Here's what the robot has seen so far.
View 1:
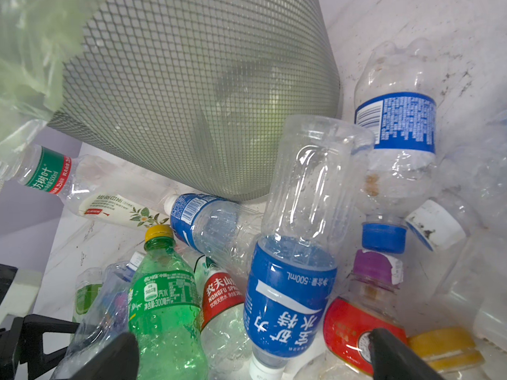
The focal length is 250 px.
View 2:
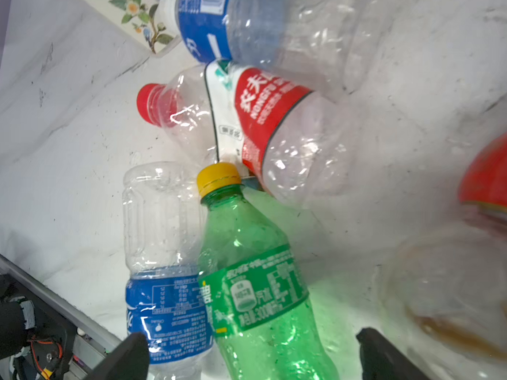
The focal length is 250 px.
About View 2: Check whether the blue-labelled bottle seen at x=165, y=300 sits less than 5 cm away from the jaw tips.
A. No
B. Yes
A. No
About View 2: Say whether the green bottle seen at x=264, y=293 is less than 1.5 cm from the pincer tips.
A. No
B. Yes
A. No
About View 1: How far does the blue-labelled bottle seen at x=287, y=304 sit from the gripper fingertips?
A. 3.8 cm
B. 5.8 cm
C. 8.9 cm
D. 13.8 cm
C. 8.9 cm
